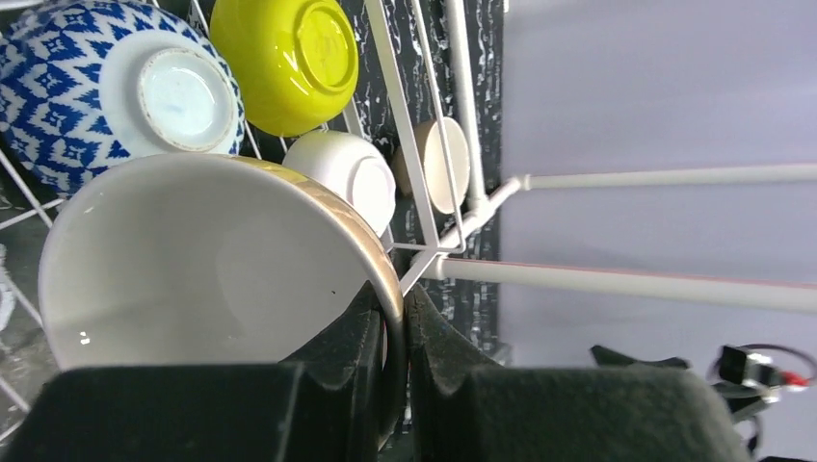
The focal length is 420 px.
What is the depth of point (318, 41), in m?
0.276
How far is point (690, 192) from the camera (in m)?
0.701
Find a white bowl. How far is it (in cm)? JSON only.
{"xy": [332, 156], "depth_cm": 31.0}
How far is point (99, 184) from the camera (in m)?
0.116
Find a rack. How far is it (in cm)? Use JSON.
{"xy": [790, 297], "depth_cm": 35.1}
